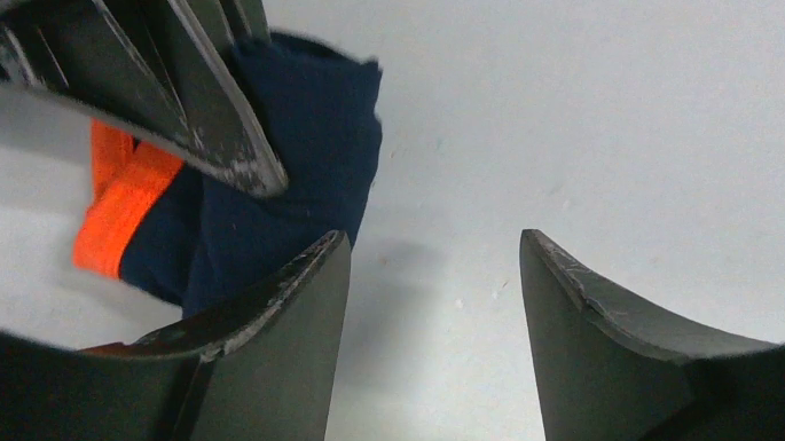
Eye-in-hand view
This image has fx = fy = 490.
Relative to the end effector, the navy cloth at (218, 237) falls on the left.
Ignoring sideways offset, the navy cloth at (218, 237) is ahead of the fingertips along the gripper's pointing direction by 10 mm.
